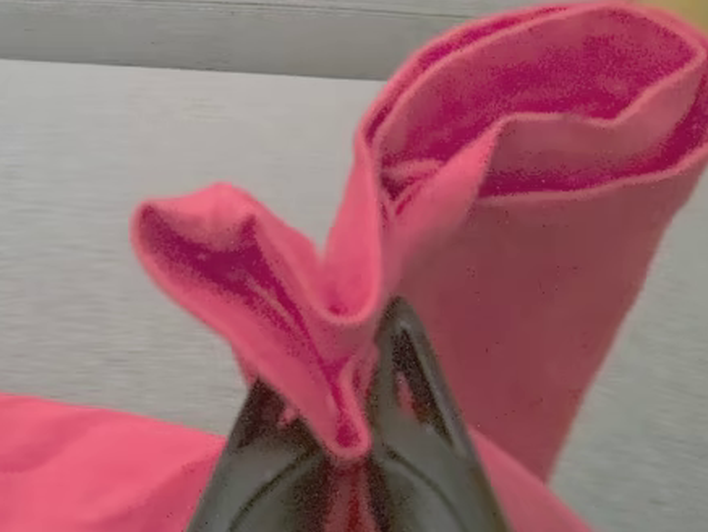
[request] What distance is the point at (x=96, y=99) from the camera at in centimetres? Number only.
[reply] 38.9
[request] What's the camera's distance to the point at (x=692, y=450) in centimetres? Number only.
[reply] 27.6
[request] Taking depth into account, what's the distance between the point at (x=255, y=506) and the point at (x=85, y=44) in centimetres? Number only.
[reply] 52.3
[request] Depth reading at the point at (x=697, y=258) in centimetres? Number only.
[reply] 33.1
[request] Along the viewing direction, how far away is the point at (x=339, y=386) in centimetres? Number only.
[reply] 8.9
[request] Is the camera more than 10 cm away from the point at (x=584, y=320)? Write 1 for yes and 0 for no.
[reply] 1
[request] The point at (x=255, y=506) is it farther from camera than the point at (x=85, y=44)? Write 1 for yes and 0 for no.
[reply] 0
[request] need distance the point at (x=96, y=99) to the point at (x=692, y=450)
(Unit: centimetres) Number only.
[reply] 29.9
